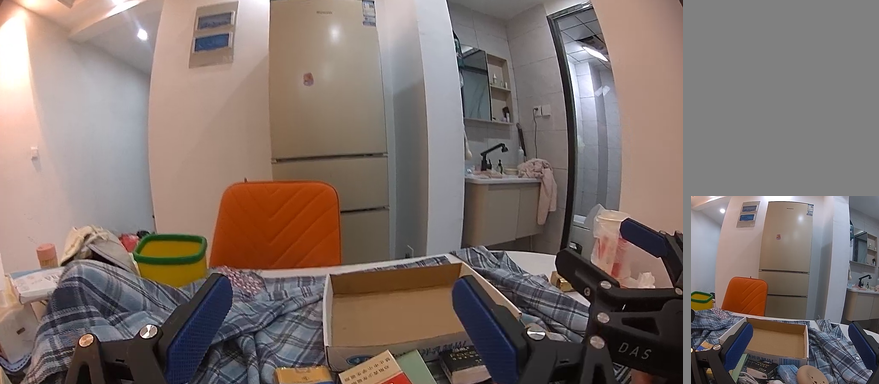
**how far away is the point at x=824, y=355 from the box near x=775, y=338**
0.18 meters.

**distance camera the point at x=718, y=301**
1.75 meters.

**So how far away from us is the box near x=775, y=338 in this picture?**
0.37 meters.

